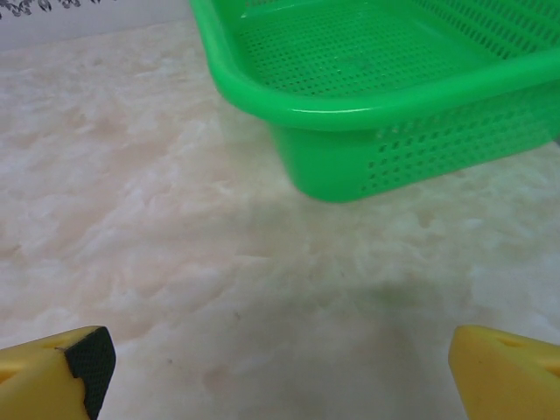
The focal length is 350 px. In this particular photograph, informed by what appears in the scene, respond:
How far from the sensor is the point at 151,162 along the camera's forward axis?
0.268 m

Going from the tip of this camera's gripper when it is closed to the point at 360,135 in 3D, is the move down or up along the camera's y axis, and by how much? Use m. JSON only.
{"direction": "up", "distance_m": 0.072}

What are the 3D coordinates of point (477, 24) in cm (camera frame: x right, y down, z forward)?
(17.0, -16.3, 29.3)

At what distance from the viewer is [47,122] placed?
318 mm

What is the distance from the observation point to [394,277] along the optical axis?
0.187 m

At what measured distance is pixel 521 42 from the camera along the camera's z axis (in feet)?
0.836

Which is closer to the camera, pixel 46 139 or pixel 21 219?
pixel 21 219

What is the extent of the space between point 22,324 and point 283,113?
18.6 centimetres

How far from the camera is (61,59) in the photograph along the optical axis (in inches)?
15.86

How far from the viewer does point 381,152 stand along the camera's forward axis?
0.576 feet

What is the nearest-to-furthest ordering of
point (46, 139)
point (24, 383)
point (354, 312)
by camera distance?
point (24, 383) < point (354, 312) < point (46, 139)

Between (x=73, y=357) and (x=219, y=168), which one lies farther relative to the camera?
(x=219, y=168)

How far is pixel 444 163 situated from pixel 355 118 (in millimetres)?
106

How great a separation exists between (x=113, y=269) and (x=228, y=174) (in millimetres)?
99

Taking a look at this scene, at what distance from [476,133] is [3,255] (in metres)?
0.300

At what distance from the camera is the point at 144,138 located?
0.946 ft

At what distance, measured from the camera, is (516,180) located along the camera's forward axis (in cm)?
22.2

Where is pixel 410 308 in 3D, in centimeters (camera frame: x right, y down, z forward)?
(6.7, 4.8, 17.5)

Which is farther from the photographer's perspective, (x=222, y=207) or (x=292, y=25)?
(x=292, y=25)

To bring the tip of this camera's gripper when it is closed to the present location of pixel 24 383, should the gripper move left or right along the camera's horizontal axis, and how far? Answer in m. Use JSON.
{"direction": "left", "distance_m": 0.049}

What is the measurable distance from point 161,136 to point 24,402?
0.250 meters

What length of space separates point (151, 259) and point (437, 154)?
0.588 ft

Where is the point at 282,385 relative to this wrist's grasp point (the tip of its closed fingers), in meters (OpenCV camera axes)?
(0.000, 0.044, 0.065)

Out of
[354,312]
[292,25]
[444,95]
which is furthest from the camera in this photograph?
[292,25]

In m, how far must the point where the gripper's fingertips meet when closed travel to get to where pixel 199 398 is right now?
0.090

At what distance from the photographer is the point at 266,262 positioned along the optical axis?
20.1cm

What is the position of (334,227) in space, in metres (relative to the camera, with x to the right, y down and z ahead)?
(0.034, 0.008, 0.212)
